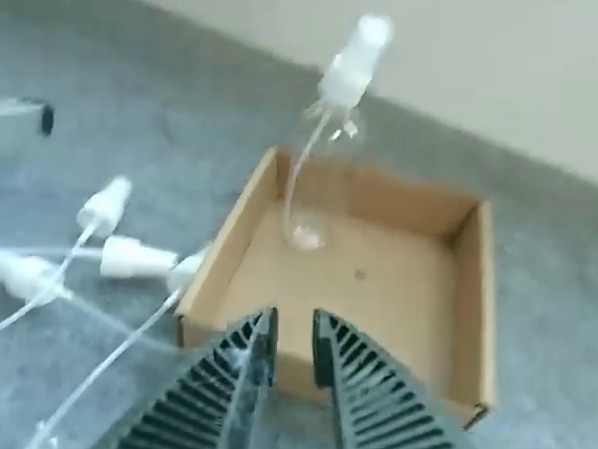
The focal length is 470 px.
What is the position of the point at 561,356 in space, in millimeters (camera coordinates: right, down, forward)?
(162, 81, 285)

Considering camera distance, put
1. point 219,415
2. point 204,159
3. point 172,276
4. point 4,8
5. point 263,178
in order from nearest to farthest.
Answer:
point 219,415
point 172,276
point 263,178
point 204,159
point 4,8

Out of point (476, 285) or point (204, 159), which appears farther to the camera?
point (204, 159)

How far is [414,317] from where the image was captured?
0.290 metres

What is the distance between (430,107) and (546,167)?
123mm

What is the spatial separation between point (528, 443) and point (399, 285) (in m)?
0.113

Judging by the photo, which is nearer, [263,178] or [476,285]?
[476,285]

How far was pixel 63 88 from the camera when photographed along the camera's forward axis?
424mm

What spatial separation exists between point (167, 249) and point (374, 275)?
0.135 meters

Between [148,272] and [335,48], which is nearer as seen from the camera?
[148,272]

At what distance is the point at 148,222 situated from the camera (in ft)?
1.056

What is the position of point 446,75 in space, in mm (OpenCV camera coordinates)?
(141, -143, 448)

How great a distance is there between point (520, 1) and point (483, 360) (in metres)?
0.313

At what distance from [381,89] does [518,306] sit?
0.271 meters

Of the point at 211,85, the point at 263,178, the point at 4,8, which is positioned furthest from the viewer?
the point at 4,8

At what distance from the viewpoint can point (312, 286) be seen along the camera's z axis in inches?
11.72

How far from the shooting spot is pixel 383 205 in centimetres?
33.9

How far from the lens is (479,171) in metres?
0.416

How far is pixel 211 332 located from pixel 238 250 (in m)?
0.077

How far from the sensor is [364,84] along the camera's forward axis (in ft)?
0.802

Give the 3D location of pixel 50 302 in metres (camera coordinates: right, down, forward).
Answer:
(-0.137, 0.043, 0.270)

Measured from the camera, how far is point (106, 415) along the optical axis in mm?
230

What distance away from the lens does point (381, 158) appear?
1.345ft
